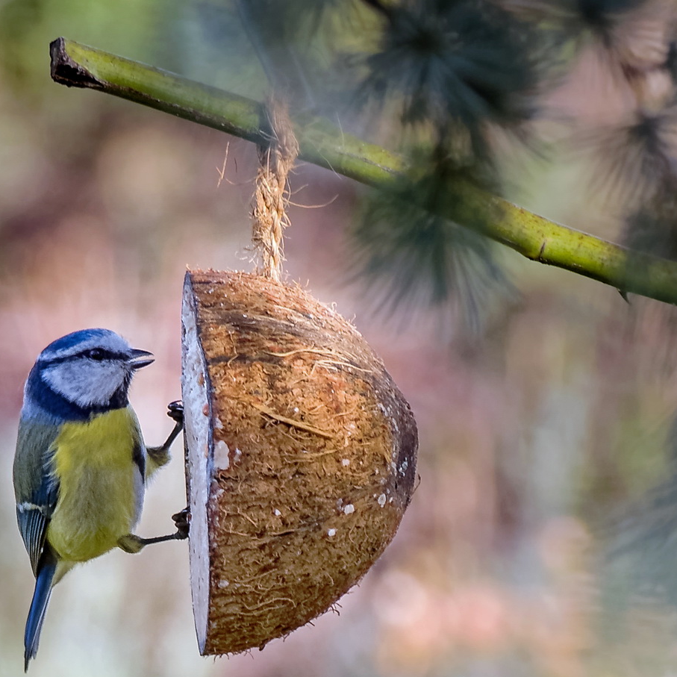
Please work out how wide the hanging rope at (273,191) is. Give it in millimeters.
About 9 millimeters
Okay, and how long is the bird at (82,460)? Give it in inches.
About 5.0 inches
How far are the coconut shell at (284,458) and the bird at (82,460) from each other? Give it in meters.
About 0.156 meters
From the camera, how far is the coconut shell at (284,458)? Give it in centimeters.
About 30.8 centimeters
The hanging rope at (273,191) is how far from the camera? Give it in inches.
About 13.7 inches
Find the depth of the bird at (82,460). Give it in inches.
About 17.2 inches
